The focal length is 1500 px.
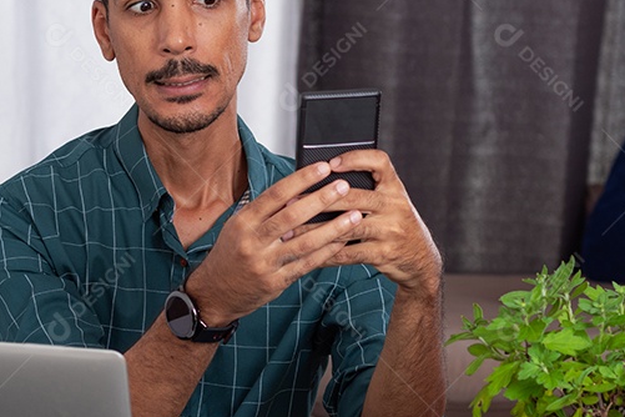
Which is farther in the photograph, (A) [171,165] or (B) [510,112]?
(B) [510,112]

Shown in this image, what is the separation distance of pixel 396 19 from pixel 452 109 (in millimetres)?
278

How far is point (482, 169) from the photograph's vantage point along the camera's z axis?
4001mm

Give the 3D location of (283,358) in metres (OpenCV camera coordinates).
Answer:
(-0.03, 0.17, 1.70)

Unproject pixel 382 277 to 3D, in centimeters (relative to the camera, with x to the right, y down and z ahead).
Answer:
(8, 8, 172)

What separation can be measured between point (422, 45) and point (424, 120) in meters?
0.19

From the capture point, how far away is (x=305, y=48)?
153 inches

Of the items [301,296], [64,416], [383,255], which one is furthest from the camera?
[301,296]

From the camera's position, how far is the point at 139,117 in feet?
5.69

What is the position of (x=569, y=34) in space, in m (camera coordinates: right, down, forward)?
(0.66, -0.45, 3.91)

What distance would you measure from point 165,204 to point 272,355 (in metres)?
0.21

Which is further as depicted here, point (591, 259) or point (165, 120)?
point (591, 259)

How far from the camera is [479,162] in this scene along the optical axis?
4.00 meters

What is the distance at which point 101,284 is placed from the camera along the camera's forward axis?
67.7 inches

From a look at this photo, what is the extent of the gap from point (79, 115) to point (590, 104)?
1331 millimetres

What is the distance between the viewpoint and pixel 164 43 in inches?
62.8

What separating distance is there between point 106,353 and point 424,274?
1.49 feet

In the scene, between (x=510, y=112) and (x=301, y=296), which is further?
(x=510, y=112)

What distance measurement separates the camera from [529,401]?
121cm

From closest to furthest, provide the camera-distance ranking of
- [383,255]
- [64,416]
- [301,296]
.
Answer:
[64,416], [383,255], [301,296]

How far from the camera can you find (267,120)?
3.80m

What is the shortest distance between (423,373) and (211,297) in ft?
0.78

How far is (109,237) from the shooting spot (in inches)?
67.6
